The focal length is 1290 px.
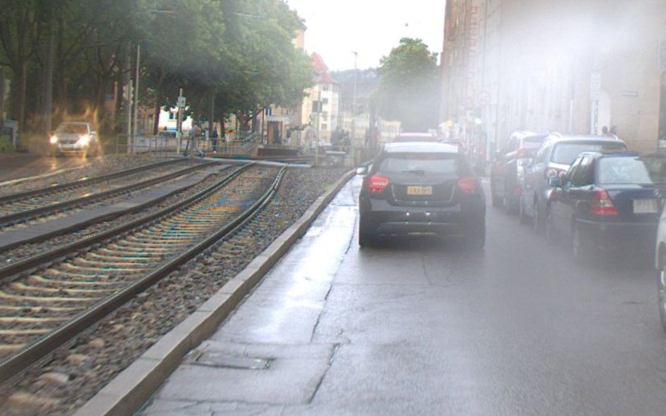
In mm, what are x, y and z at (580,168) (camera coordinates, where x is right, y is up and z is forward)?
(3328, 499, 17124)

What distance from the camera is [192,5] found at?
7272 cm

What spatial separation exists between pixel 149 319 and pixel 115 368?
7.36ft

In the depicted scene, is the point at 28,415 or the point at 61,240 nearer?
the point at 28,415

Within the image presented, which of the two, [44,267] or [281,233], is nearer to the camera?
[44,267]

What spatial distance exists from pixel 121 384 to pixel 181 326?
2.13 meters

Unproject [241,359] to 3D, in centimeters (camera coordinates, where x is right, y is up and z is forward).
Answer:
(-61, -97, 890)

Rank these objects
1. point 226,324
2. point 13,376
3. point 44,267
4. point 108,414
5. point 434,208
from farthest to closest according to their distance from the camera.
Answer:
point 434,208 → point 44,267 → point 226,324 → point 13,376 → point 108,414

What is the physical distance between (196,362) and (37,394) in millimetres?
1410

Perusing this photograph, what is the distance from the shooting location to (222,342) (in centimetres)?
970

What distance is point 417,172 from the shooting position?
56.2ft

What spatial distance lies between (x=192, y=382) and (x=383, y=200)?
368 inches

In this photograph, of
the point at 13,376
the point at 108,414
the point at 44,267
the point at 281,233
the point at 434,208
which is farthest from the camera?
the point at 281,233

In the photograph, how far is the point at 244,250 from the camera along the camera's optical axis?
54.6 ft

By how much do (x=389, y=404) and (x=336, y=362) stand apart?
1.50 m

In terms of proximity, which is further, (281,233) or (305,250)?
(281,233)

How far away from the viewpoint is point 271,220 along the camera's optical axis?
2231cm

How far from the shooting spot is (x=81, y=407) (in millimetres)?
6746

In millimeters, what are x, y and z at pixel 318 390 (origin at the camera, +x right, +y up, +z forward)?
(-85, -1072, 8063)

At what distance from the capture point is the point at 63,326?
1033 cm

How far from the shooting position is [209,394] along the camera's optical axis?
7725 mm

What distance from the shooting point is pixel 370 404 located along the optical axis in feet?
24.2

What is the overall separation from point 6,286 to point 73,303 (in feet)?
3.91
